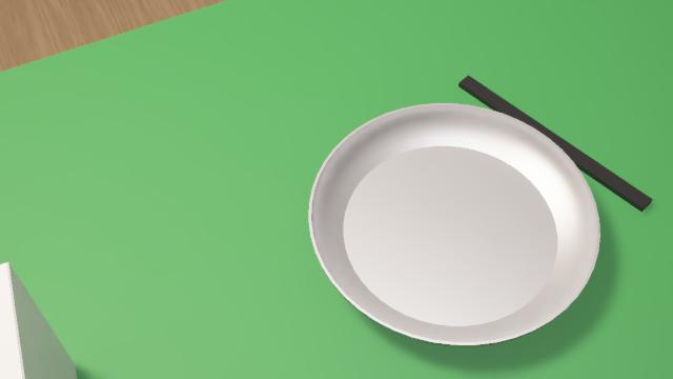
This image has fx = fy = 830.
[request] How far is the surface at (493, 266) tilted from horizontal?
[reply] around 0°
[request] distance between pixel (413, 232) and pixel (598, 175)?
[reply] around 5 inches
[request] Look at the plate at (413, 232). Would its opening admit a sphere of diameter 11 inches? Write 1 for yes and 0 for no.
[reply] 0
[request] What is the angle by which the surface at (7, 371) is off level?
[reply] around 0°
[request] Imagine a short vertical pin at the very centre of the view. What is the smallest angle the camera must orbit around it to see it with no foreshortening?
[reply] around 54°
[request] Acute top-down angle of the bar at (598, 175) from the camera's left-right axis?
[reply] around 45°
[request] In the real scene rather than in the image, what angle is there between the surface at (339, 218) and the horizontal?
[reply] around 26°
